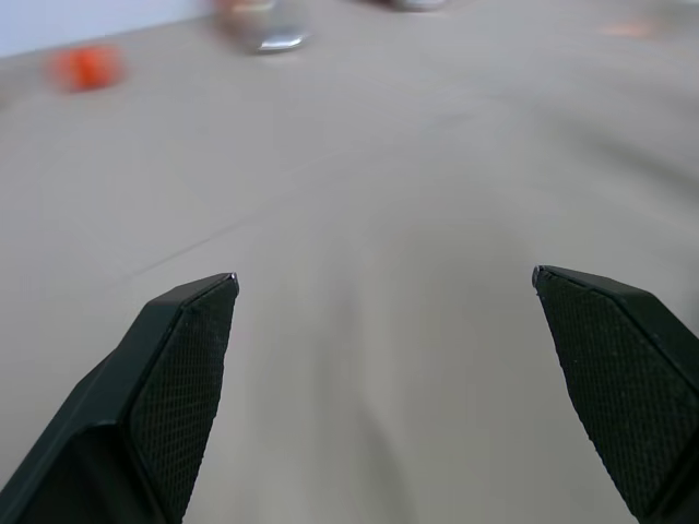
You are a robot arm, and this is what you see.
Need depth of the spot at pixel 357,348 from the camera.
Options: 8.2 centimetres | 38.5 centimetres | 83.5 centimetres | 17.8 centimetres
17.8 centimetres
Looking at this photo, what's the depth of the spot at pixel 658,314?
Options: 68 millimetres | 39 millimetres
68 millimetres
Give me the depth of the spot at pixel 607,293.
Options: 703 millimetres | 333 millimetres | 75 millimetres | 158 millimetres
75 millimetres
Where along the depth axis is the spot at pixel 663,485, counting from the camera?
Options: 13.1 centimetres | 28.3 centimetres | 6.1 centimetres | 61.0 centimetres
6.1 centimetres
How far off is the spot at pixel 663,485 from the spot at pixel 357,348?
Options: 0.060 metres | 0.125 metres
0.125 metres
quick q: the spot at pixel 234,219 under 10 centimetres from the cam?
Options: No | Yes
No
